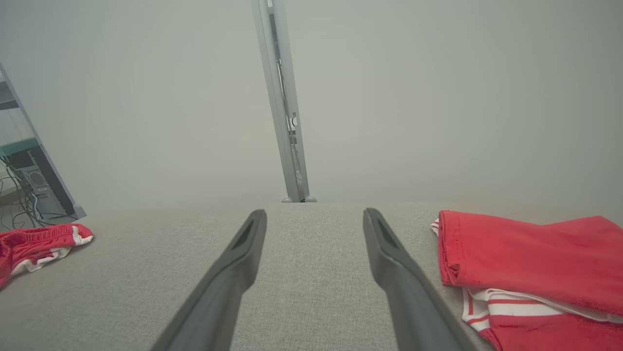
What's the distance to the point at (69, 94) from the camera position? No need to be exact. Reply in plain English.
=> The depth of the point at (69, 94) is 77 centimeters.
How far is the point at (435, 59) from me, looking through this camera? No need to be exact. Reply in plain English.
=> The distance from the camera to the point at (435, 59) comes out to 54 centimeters.
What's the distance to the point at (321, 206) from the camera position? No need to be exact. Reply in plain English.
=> From the lens, the point at (321, 206) is about 44 centimeters away.
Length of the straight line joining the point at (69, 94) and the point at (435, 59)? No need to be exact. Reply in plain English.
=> From the point at (69, 94) to the point at (435, 59) it is 113 centimeters.
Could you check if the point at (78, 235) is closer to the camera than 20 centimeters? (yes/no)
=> No.
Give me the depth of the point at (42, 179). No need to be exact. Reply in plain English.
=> The depth of the point at (42, 179) is 122 centimeters.
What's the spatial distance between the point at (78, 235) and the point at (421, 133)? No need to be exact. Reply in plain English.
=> The segment joining the point at (78, 235) and the point at (421, 133) has a length of 76 centimeters.
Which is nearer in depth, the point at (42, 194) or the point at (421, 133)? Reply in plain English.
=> Comparing the point at (42, 194) with the point at (421, 133), the nearer to the camera is the point at (421, 133).
